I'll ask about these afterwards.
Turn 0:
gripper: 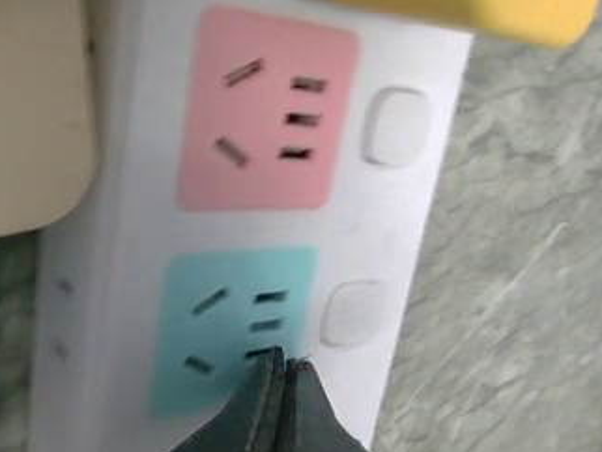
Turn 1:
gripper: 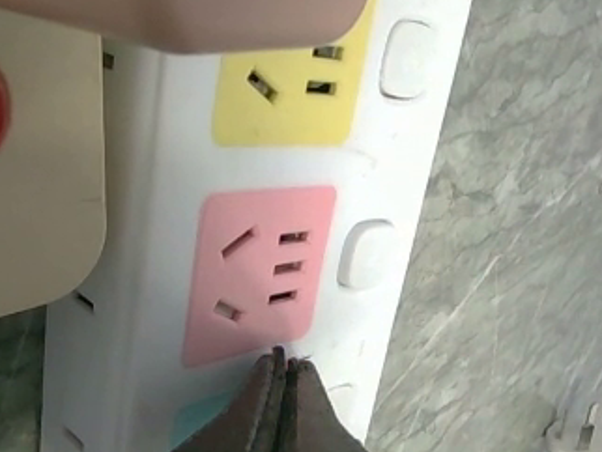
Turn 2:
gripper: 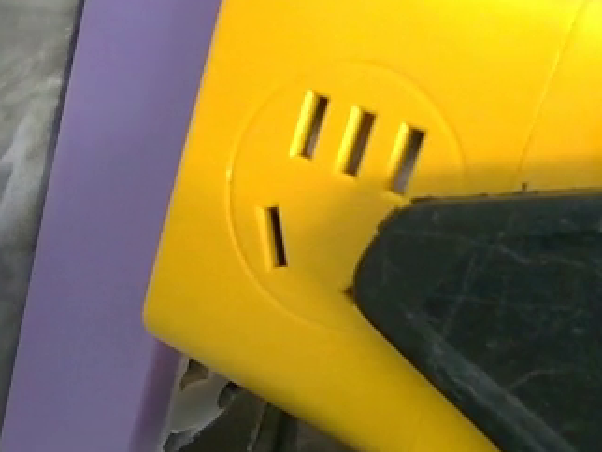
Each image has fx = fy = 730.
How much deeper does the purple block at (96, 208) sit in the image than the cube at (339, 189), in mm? ~30 millimetres.
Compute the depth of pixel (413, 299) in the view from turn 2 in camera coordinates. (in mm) ~72 millimetres.
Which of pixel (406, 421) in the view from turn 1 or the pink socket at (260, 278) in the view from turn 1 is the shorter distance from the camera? The pink socket at (260, 278) in the view from turn 1.
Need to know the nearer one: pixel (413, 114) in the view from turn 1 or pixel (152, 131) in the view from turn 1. Pixel (152, 131) in the view from turn 1.
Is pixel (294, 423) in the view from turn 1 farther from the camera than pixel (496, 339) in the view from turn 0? No.
